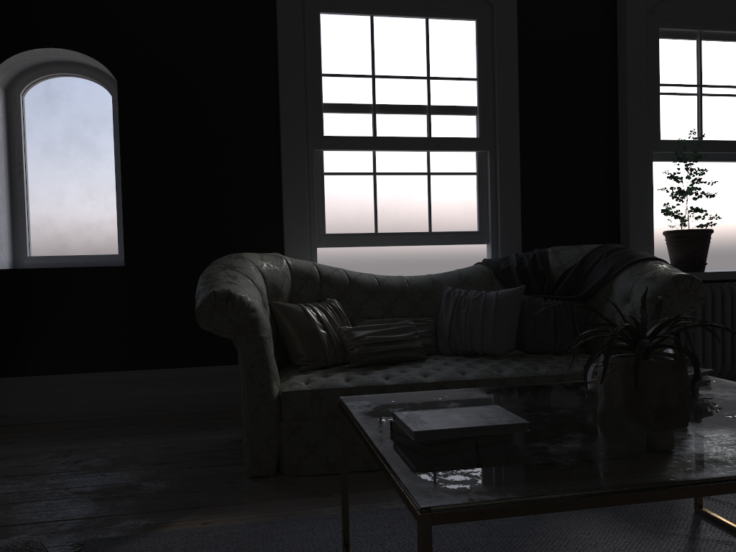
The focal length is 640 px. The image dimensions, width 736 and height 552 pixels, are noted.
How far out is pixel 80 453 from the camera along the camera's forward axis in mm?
3675

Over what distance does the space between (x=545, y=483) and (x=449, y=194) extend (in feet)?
12.6

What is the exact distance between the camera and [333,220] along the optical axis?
4.81m

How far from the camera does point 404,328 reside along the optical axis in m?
3.86

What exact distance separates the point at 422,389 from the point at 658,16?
391cm

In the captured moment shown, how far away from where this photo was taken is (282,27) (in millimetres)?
4592

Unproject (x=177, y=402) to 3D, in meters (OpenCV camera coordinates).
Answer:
(-1.38, 0.82, 4.62)

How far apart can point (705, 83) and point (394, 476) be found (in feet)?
17.1

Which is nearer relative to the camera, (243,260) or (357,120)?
(243,260)

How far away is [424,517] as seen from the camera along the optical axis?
120 cm

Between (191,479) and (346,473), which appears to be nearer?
(346,473)

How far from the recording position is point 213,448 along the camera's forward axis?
3698 millimetres

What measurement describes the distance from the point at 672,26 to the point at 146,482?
5.16m

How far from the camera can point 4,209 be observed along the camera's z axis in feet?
14.9

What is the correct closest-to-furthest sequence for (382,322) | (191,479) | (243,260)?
(191,479)
(243,260)
(382,322)

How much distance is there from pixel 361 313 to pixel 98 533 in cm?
209

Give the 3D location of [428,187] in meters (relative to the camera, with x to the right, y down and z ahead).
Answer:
(0.46, -0.79, 4.93)

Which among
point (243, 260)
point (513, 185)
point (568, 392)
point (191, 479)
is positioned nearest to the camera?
point (568, 392)

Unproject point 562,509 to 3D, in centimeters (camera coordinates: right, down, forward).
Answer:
(38, 43, 126)

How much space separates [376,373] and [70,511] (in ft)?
5.18

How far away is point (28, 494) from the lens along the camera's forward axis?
118 inches

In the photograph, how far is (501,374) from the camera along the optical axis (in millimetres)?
3425

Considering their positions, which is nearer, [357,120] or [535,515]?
[535,515]
